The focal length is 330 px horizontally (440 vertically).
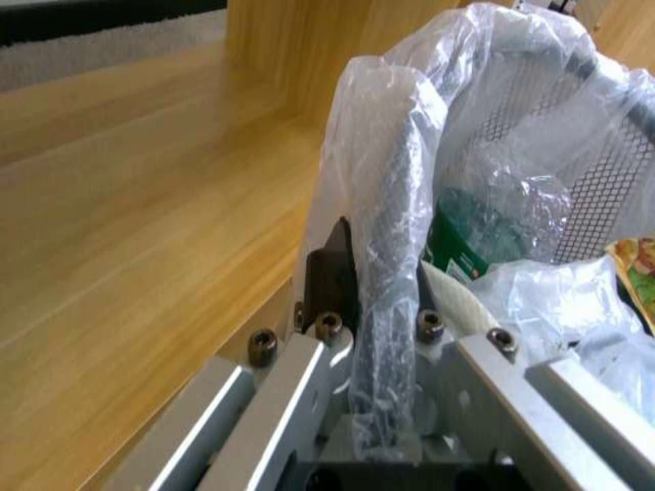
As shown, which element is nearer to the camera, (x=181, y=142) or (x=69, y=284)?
(x=69, y=284)

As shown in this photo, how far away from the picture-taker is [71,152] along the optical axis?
1.393ft

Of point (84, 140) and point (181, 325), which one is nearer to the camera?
point (181, 325)

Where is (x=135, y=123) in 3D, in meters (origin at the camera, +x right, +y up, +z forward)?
(-0.280, 0.137, 0.484)

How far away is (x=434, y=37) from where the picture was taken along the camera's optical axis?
0.411 ft

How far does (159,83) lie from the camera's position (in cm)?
54.7

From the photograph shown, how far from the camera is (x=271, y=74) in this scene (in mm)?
616

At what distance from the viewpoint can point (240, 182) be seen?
482 mm

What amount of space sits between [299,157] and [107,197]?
0.272 m

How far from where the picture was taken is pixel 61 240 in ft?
1.180

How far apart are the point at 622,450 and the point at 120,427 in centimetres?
33.4

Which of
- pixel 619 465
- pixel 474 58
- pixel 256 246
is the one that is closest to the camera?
pixel 619 465

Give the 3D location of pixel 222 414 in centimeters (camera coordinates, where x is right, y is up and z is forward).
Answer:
(-2.5, -3.0, 8.1)

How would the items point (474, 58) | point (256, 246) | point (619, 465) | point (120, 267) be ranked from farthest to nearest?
point (256, 246) > point (120, 267) > point (474, 58) > point (619, 465)

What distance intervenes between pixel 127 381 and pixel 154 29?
0.698 metres

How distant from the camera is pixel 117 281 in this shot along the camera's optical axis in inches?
13.89

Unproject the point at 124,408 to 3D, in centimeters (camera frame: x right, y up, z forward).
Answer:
(-18.0, -10.7, 29.3)

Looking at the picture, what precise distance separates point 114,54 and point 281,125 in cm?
38.7

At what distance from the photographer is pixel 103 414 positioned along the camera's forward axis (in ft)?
0.939

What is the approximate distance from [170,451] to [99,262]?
1.189 ft

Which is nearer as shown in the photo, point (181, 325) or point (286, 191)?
point (181, 325)

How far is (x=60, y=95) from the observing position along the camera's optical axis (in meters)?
0.469

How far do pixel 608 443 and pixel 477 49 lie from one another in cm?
11.0
